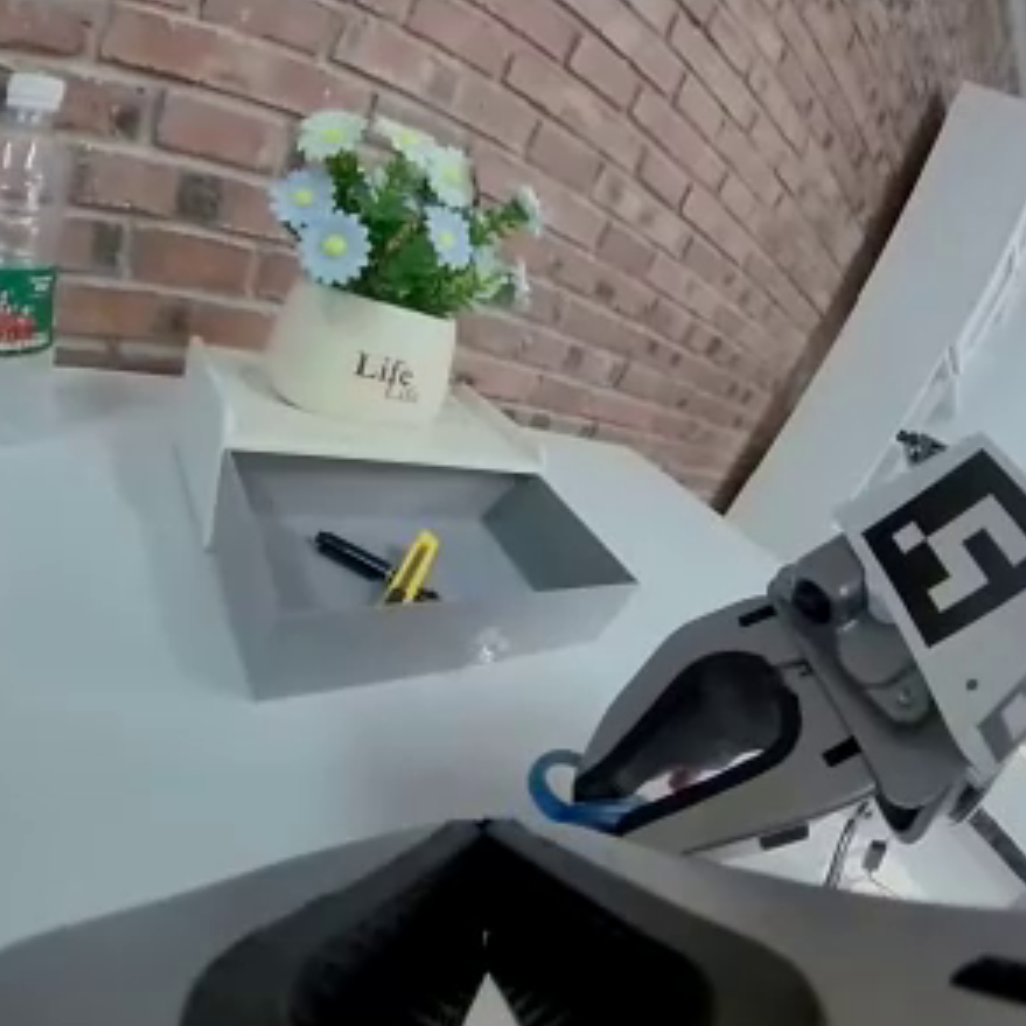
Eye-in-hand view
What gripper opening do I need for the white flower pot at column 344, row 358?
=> 71 millimetres
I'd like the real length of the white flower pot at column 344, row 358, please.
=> 116 millimetres
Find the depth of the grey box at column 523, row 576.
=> 392 millimetres
